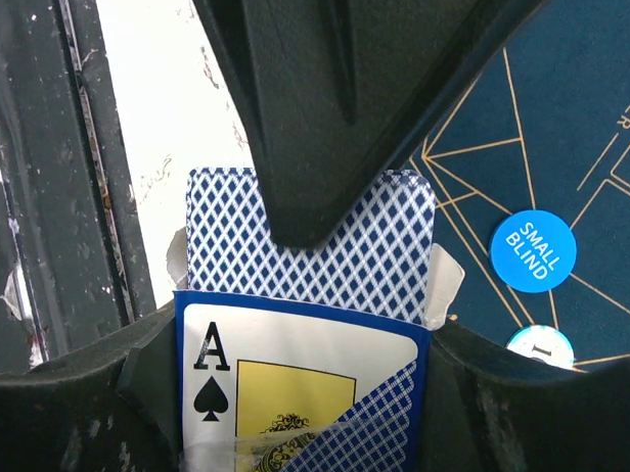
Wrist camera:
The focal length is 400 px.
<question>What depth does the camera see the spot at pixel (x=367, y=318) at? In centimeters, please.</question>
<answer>9.5 centimeters</answer>
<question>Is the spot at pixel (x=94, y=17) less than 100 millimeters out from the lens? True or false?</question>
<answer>false</answer>
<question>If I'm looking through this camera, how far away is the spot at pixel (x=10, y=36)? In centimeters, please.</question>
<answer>27.8 centimeters</answer>
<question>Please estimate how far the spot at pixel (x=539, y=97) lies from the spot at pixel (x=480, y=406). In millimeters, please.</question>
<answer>239 millimeters</answer>
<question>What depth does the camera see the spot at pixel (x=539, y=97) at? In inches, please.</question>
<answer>9.5 inches</answer>
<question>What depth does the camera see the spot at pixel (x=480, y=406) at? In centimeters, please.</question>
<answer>6.1 centimeters</answer>
